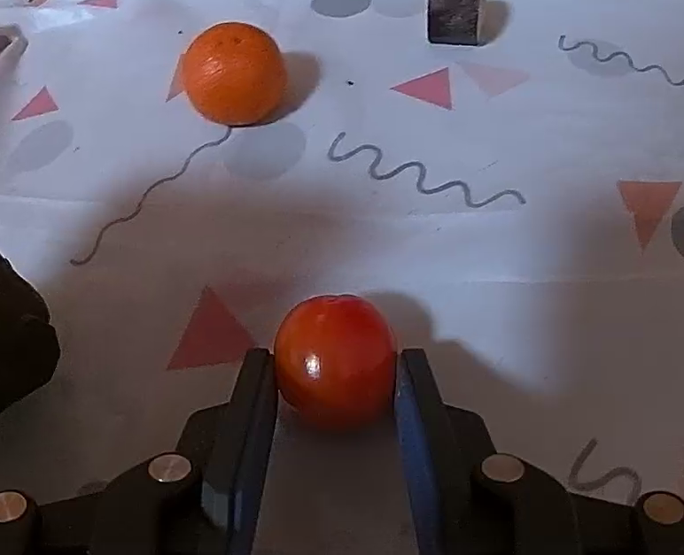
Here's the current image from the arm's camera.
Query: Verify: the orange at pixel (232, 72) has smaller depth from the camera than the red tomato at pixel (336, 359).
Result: No
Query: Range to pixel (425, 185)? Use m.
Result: Roughly 0.172m
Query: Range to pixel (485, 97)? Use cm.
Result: Roughly 19.6cm
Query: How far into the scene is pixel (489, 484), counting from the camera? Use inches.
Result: Roughly 3.1in
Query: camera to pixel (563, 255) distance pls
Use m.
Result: Roughly 0.149m
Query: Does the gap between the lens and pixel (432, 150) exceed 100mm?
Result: Yes
